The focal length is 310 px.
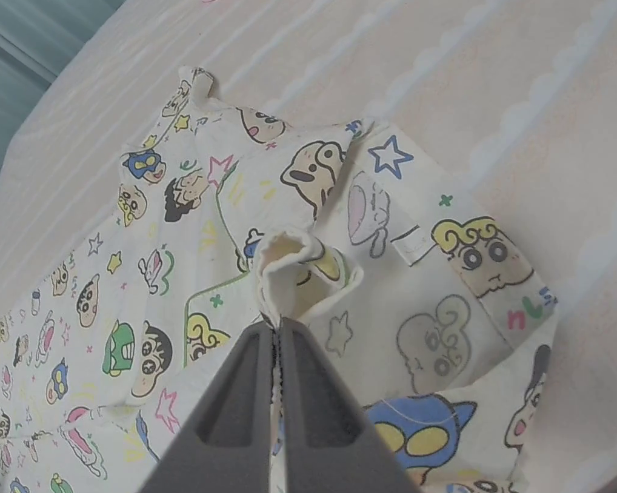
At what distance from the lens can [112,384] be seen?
0.232 meters

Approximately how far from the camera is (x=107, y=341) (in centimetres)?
25.1

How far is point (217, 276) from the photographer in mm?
206

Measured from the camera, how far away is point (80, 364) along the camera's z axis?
0.259m

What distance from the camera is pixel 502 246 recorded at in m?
0.144

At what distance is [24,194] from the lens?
53.6 cm

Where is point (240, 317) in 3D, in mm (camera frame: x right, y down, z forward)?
(-40, 44, 189)

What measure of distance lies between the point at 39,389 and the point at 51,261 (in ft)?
0.564

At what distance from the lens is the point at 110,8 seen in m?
0.968

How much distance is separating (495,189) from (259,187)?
13.3 centimetres

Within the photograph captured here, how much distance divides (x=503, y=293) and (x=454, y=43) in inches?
6.60

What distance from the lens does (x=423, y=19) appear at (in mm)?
198

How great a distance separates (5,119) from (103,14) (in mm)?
777

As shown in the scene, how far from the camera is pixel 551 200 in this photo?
5.44 inches

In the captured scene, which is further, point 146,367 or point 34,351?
point 34,351

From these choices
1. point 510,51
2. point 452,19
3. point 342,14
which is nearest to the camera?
point 510,51

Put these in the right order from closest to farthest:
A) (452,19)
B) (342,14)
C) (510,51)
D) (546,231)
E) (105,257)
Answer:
(546,231) → (510,51) → (452,19) → (342,14) → (105,257)

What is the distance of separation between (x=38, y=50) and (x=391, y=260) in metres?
1.701

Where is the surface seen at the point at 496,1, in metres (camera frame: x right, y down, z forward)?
(0.151, -0.171, 0.172)

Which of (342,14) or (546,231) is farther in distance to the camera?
(342,14)

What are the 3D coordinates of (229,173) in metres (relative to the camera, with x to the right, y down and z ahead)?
(-0.052, -0.047, 0.200)

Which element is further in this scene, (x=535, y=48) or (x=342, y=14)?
(x=342, y=14)

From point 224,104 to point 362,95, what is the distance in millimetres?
127
